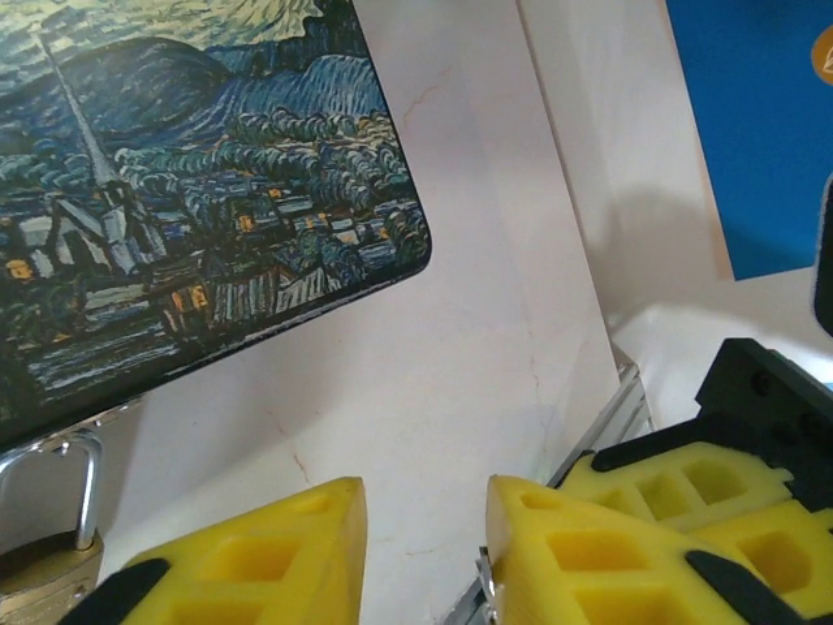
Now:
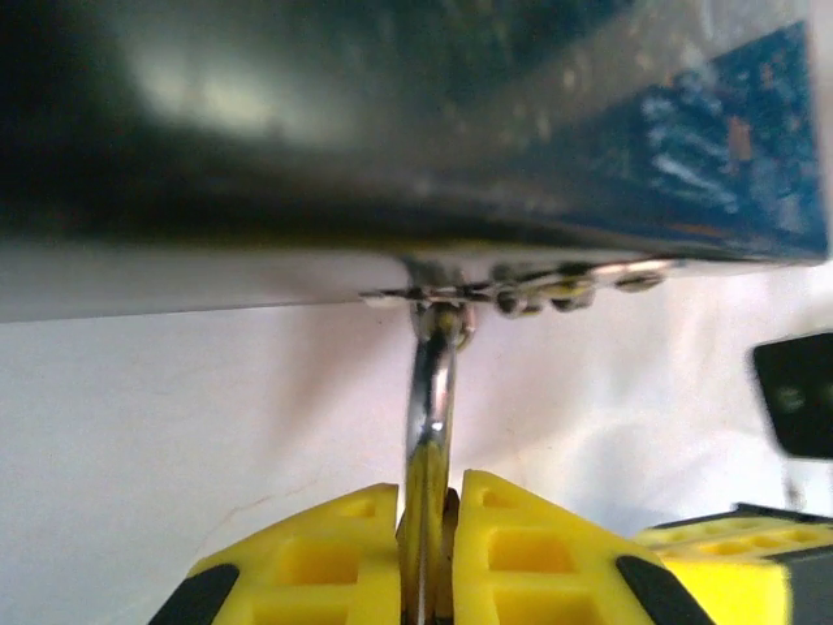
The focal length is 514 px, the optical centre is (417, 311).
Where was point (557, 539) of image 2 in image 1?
on the gripper
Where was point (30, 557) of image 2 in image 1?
out of view
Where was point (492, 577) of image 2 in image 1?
on the gripper
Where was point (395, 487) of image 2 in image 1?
on the gripper
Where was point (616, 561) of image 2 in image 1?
on the gripper
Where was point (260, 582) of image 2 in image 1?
on the gripper
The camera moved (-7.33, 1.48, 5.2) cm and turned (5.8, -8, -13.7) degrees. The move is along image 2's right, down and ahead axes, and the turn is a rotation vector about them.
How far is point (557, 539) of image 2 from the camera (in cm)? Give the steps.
In image 1: it moves with the camera, so can't triangulate
Estimated depth ≈ 6.7 cm
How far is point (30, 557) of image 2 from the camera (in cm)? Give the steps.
In image 1: out of view, so can't triangulate
Estimated depth ≈ 7.8 cm
